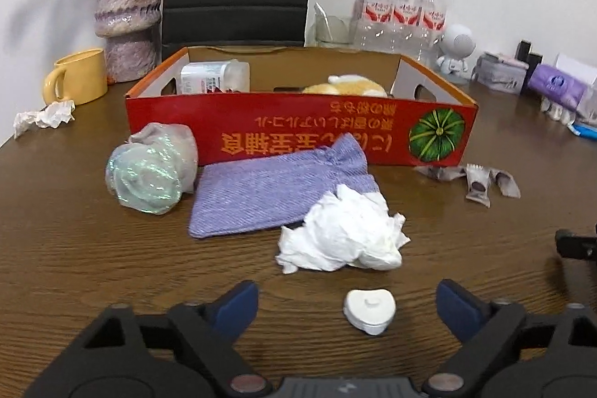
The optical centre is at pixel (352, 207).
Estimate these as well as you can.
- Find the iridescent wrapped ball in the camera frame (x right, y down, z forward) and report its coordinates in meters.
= (-0.137, -0.019, 0.207)
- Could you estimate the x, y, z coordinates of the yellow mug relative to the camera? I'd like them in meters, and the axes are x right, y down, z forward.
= (-0.426, -0.196, 0.380)
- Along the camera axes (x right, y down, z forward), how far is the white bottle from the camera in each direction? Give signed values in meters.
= (-0.151, -0.140, 0.341)
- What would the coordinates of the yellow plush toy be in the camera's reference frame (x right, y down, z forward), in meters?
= (0.002, -0.123, 0.343)
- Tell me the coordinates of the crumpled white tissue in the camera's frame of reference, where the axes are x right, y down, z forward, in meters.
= (-0.002, 0.020, 0.195)
